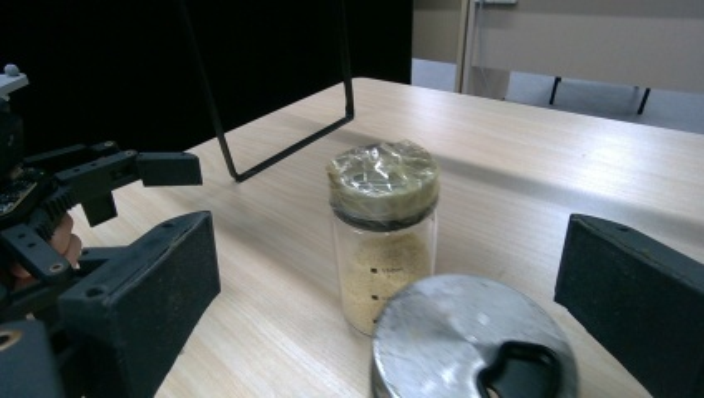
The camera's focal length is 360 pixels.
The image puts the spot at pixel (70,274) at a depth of 16.2 cm.
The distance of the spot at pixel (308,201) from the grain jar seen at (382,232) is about 19.0 cm.
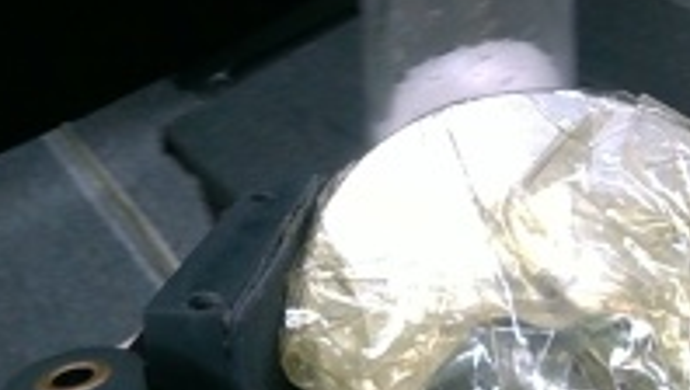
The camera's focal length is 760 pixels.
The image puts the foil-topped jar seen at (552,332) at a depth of 7.1 cm.
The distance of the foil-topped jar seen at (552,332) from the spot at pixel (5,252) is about 148.9 cm.
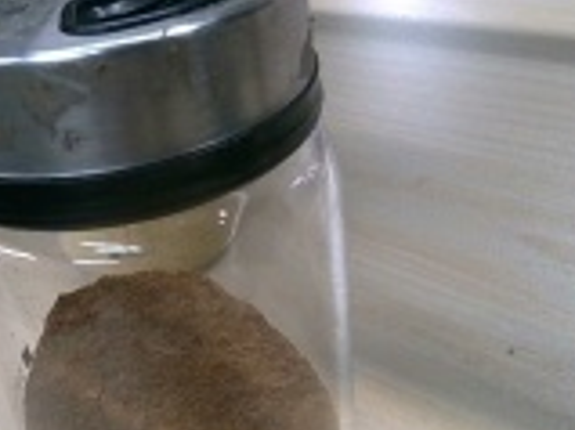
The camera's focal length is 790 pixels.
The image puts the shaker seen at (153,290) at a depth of 9.4 cm.
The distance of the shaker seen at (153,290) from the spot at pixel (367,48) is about 28.9 cm.
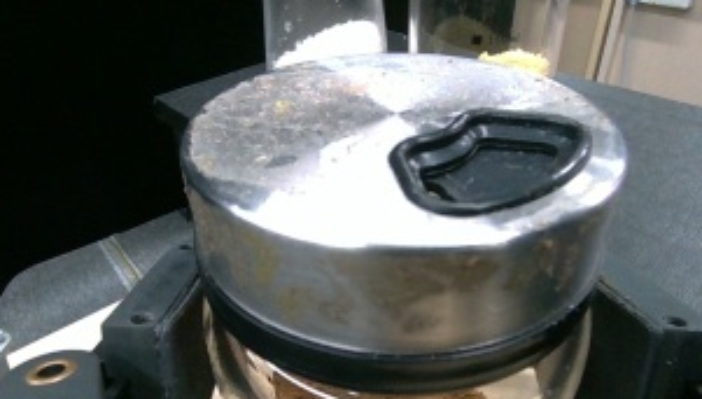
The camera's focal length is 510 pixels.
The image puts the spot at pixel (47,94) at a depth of 107.1 cm.
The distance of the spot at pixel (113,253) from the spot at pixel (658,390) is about 166.9 cm.
